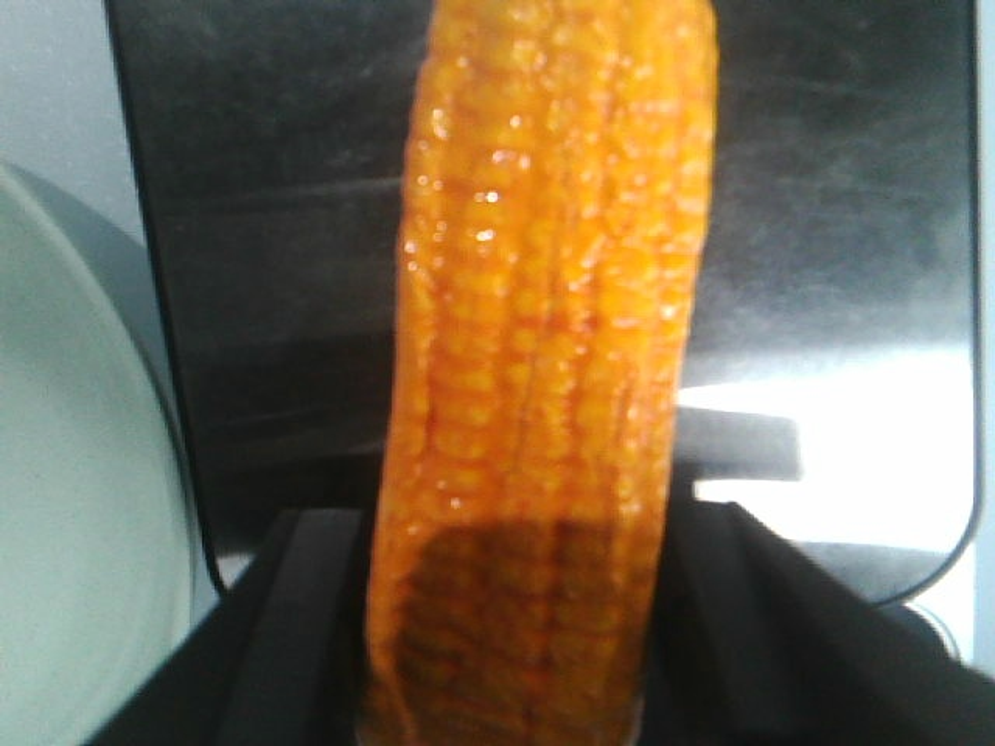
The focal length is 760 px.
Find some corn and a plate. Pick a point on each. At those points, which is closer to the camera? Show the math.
Corn: pixel (557, 167), depth ≈ 8.9 cm
Plate: pixel (95, 512), depth ≈ 16.9 cm
Compare the depths: 8.9 < 16.9
Answer: corn
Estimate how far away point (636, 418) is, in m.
0.092
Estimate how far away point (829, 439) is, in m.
0.132
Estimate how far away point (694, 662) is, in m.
0.087
